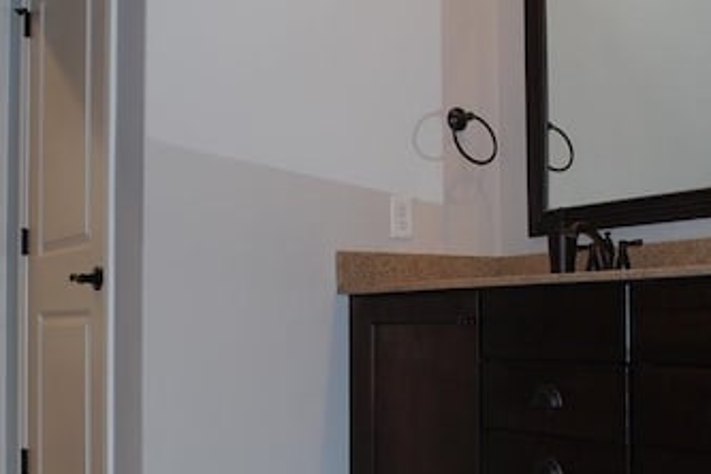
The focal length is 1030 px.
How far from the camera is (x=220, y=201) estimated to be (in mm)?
2552

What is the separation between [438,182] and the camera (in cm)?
293

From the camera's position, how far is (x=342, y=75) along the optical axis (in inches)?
110

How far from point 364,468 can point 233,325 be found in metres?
0.49

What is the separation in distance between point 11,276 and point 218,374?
1211 millimetres

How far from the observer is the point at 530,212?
9.51 feet

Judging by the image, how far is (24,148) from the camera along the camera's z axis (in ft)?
11.0

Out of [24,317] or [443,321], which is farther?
[24,317]

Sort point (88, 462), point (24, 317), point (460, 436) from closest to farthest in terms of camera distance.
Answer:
point (460, 436) < point (88, 462) < point (24, 317)

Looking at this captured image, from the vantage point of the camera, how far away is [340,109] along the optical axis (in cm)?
277

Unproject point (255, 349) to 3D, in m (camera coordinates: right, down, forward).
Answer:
(-0.25, 0.28, 2.56)

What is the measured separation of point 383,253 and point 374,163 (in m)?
0.25

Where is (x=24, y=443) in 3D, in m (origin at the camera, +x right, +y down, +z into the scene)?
(-1.06, 0.66, 3.25)

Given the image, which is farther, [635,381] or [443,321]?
[443,321]

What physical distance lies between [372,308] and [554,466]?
2.39 feet

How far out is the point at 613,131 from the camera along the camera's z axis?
270 cm

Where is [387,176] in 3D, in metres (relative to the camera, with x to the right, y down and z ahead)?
(0.09, -0.17, 2.84)

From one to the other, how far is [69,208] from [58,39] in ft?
1.78

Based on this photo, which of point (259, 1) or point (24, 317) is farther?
point (24, 317)

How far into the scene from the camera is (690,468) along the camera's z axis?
5.80 ft

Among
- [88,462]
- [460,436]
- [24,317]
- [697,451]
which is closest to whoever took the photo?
[697,451]

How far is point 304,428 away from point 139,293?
550mm

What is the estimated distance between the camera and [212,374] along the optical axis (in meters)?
2.50
